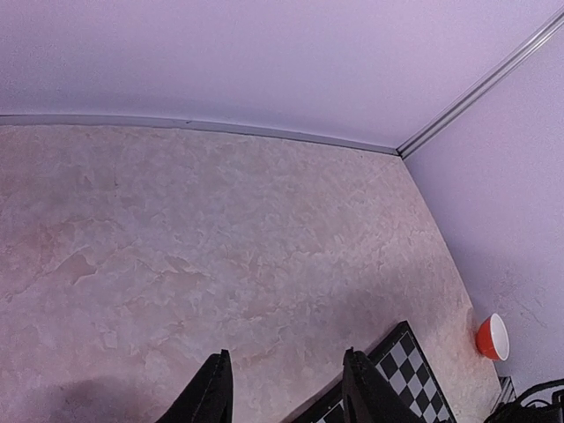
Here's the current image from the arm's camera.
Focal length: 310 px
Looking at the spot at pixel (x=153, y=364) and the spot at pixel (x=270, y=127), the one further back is the spot at pixel (x=270, y=127).
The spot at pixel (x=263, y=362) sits 323 millimetres from the camera.
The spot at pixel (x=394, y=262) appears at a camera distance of 554 millimetres.
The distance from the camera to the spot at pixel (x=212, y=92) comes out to 443 millimetres.
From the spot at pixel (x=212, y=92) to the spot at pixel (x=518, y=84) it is 735 millimetres.
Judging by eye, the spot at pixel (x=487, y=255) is 695 millimetres from the camera.
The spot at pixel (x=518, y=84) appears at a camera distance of 588 millimetres.
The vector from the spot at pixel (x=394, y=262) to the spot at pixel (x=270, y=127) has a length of 343 millimetres.
